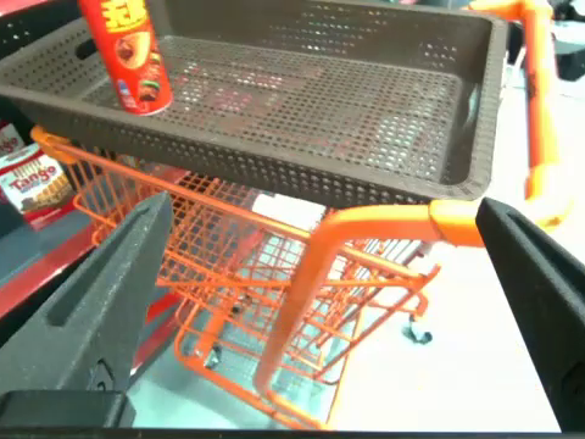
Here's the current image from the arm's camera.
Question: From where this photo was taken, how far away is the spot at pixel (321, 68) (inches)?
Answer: ~23.5 in.

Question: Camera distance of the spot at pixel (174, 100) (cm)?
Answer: ~55.5 cm.

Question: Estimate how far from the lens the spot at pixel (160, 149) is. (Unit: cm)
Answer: ~42.0 cm.

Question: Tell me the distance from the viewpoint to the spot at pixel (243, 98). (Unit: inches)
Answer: ~21.8 in.

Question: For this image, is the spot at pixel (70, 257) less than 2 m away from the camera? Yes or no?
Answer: Yes.

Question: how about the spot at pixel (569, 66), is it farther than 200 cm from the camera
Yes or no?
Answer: Yes.

